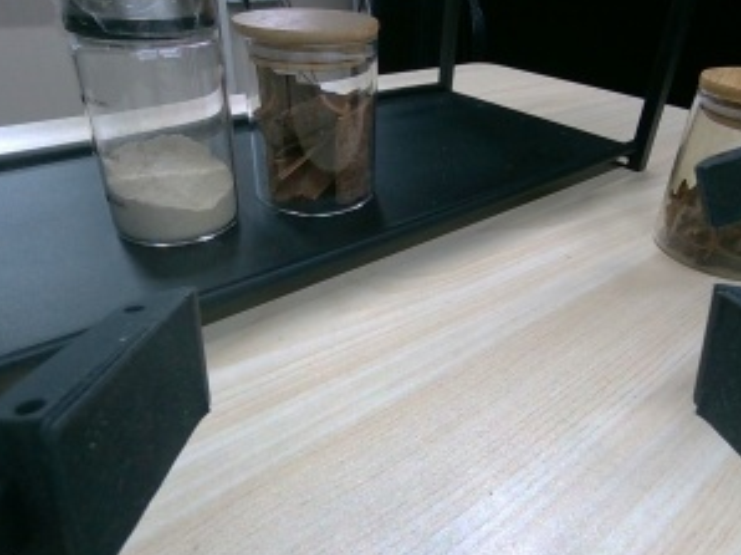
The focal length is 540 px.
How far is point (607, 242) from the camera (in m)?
0.280
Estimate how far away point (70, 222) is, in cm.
25.2
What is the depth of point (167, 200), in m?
0.225
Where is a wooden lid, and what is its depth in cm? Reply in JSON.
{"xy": [289, 26], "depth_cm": 23.1}
